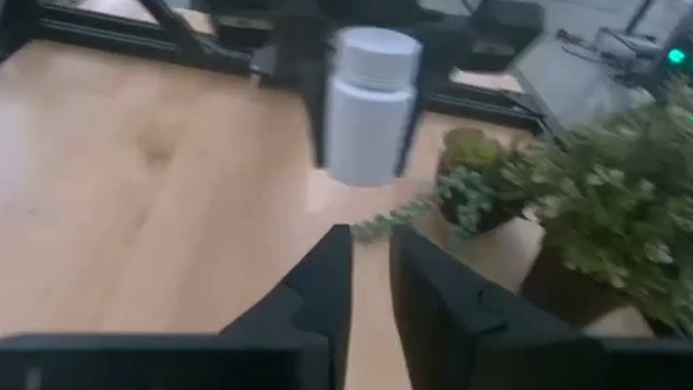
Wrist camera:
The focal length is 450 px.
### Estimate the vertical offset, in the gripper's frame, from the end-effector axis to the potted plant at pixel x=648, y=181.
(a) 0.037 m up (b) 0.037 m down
b

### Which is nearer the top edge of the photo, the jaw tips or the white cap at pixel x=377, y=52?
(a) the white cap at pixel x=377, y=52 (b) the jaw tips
a

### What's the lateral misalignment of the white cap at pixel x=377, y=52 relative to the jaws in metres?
0.009 m to the right

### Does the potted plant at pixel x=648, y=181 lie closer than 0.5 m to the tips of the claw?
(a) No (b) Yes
b

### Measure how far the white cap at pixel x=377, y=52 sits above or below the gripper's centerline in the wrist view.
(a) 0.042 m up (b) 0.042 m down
a

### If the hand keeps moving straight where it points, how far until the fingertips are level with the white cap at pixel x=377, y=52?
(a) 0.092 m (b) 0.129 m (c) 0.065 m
a

